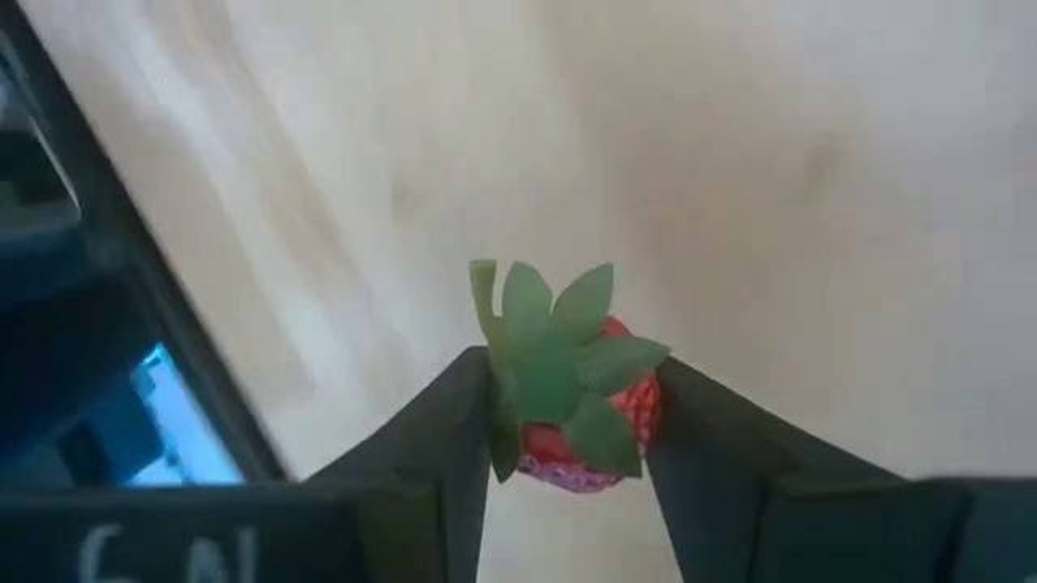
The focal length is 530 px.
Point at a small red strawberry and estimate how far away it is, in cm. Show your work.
Pixel: (574, 423)
Opposite edges: (496, 376), (655, 376)
Size in the image = 655 - 496 = 159 px
True size ≈ 2.7 cm
Distance = focal length * true size / size in the image = 530 * 2.7 / 159 = 9.0 cm
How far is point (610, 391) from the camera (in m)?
0.09
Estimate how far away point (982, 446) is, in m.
0.13
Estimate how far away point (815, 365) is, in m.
0.14
